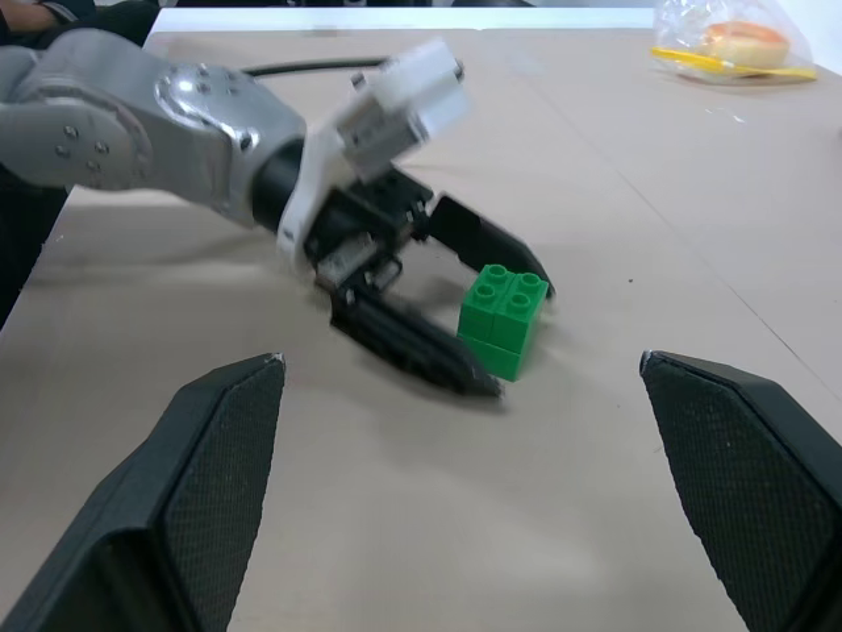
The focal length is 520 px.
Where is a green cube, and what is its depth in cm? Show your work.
Pixel: (503, 320)
Edges: (460, 308), (533, 331)
Span in pixels = √((533 − 460)² + (331 − 308)²) = 77 px
Actual span ≈ 3.2 cm
Distance from the camera = focal length × actual span ÷ span in pixels = 520 × 3.2 ÷ 77 = 21.6 cm
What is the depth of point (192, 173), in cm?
23.0
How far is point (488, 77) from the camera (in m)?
0.529
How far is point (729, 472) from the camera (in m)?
0.075
